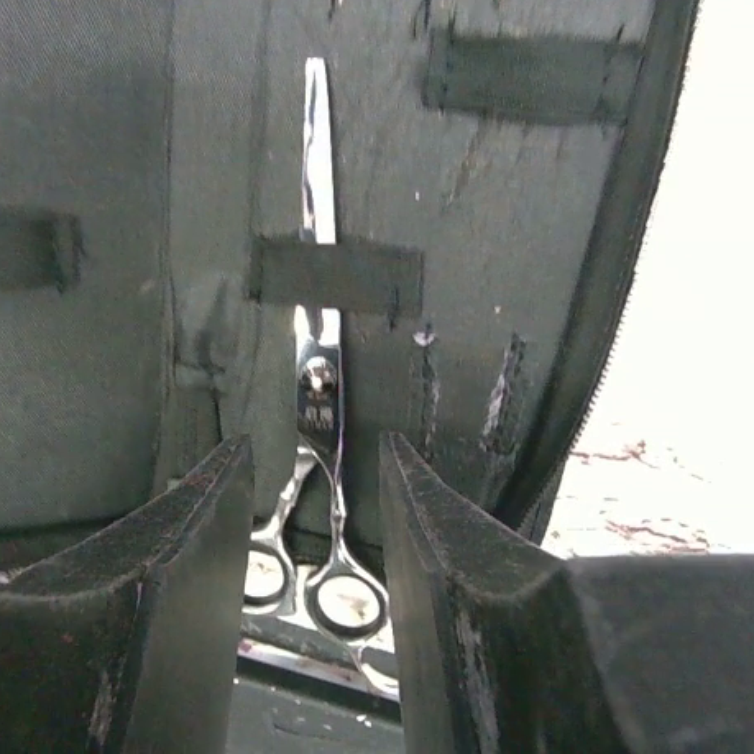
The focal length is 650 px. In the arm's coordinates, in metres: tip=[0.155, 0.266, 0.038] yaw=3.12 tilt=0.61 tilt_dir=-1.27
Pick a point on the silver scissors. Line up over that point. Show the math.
Silver scissors: at (354, 623)
Where the gripper would land: (334, 416)
Offset right in the image ≈ 0.004 m
Offset up in the image ≈ -0.066 m
Image right, in the arm's axes = (cos(yaw), sin(yaw)) = (cos(3.12), sin(3.12)) = (-1.000, 0.022)
Image up, in the arm's axes = (-sin(yaw), cos(yaw)) = (-0.022, -1.000)
Move = offset right * image right + offset up * image up = 0.004 * (-1.000, 0.022) + (-0.066) * (-0.022, -1.000) = (-0.003, 0.066) m
New position = tip + move = (0.155, 0.266) + (-0.003, 0.066) = (0.152, 0.332) m
Distance to move = sqrt((-0.003)^2 + 0.066^2) = 0.066 m
Lined up to begin with (within 0.02 m)? 0.066 >= 0.02, so no
